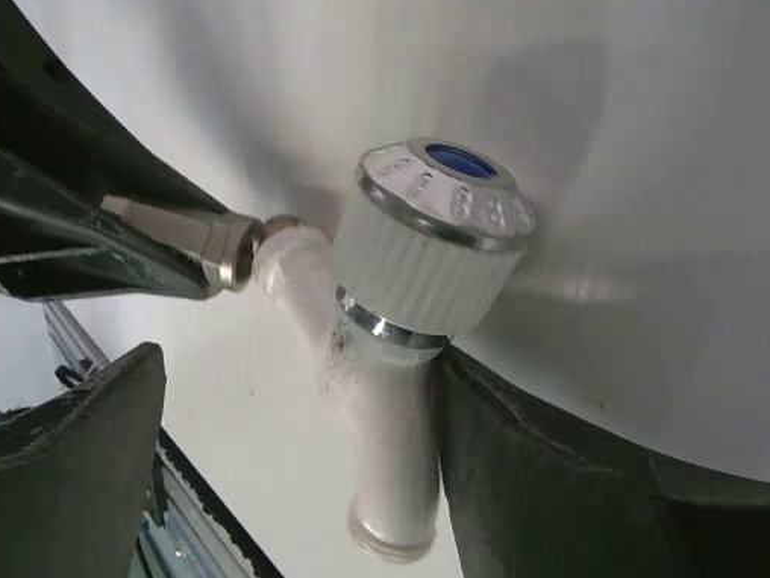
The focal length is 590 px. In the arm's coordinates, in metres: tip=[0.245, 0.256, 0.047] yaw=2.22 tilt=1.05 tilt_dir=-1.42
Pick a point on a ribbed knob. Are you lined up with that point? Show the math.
Ribbed knob: pixel (437, 222)
Going straight down, the gripper lands at: (323, 343)
Offset right in the image ≈ 0.037 m
Offset up in the image ≈ 0.045 m
Image right, in the arm's axes = (cos(yaw), sin(yaw)) = (cos(2.22), sin(2.22)) = (-0.605, 0.797)
Image up, in the arm's axes = (-sin(yaw), cos(yaw)) = (-0.797, -0.605)
Move = offset right × image right + offset up × image up = 0.037 × (-0.605, 0.797) + 0.045 × (-0.797, -0.605) = (-0.058, 0.002) m
Goal = tip + move = (0.245, 0.256) + (-0.058, 0.002) = (0.187, 0.258) m
Length of the move = √((-0.058)² + 0.002²) = 0.058 m
Lined up (within 0.02 m)? 0.058 ≥ 0.02, so no
